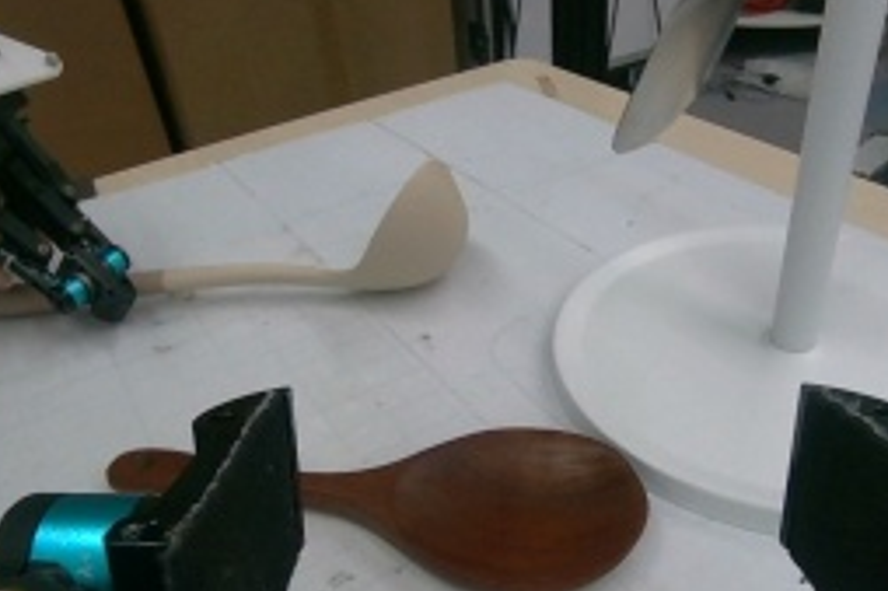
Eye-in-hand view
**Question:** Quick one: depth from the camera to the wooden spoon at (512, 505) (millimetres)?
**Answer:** 276

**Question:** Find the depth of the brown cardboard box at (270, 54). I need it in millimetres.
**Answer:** 1783

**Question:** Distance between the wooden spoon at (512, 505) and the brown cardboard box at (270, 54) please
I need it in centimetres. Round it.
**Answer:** 180

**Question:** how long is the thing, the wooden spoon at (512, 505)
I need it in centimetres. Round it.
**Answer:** 11

